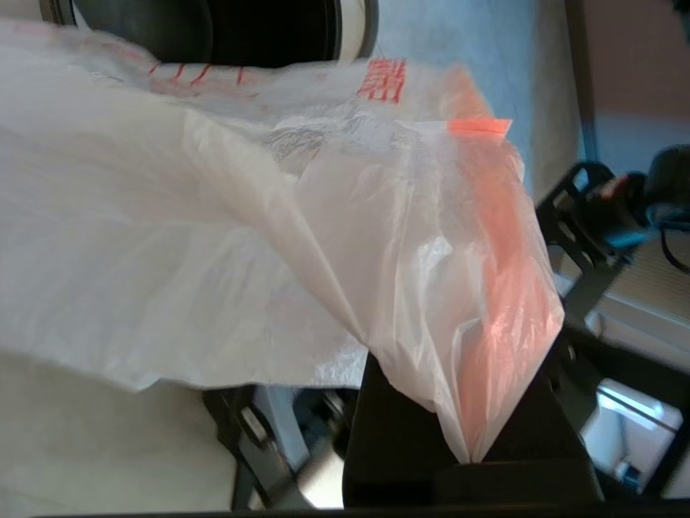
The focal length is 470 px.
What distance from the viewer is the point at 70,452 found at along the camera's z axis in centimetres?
77.1

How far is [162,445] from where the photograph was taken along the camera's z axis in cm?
84.8

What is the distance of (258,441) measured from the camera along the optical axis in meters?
0.599

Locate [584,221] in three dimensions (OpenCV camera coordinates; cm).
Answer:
(30.3, -4.8, 57.0)

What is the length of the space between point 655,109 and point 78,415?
1.310 meters

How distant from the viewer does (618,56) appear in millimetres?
1035

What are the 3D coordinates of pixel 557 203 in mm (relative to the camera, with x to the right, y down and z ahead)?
(276, -72, 591)

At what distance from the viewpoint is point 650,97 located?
3.383 feet

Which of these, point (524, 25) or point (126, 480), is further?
point (524, 25)

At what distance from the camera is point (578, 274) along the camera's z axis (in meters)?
0.587

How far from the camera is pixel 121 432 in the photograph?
81.1 cm

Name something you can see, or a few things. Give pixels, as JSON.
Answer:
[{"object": "new bag", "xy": [180, 216]}]

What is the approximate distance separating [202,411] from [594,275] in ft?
2.285

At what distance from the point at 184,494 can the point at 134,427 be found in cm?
18.4

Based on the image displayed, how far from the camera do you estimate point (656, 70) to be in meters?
0.984

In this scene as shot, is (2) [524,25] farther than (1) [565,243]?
Yes
